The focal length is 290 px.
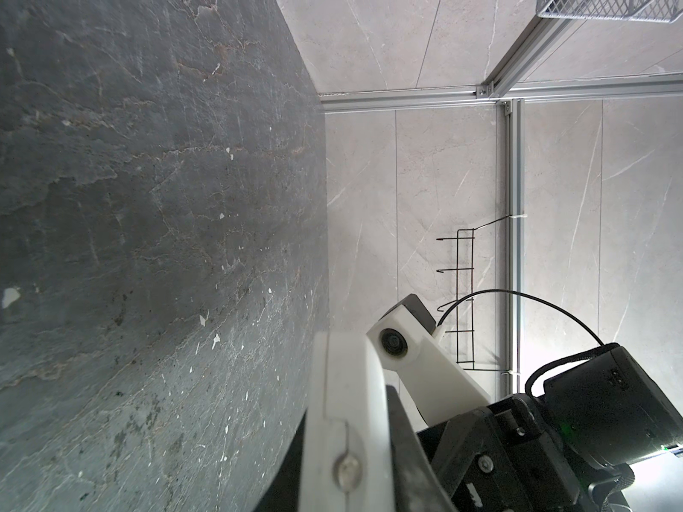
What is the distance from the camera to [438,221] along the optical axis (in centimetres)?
74.3

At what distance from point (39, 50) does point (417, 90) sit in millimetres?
723

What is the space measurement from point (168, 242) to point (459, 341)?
75.5cm

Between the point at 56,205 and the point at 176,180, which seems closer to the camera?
the point at 56,205

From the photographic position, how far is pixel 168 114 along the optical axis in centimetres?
17.5

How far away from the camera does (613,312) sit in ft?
2.327

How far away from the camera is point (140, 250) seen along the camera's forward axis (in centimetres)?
15.7

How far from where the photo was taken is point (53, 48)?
11.4 cm

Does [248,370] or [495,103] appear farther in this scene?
[495,103]

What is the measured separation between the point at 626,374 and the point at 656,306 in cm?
81.4

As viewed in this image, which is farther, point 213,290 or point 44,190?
point 213,290

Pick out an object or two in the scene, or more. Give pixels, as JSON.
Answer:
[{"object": "remote control", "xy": [345, 399]}]

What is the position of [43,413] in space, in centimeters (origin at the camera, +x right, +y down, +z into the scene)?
(-11.1, 5.5, 11.5)

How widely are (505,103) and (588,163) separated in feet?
0.831

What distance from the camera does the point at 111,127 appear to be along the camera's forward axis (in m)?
0.139

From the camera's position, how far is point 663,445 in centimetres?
16.0

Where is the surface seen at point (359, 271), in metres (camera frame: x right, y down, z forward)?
(0.051, 0.037, 0.783)

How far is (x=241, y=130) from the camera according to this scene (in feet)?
0.876
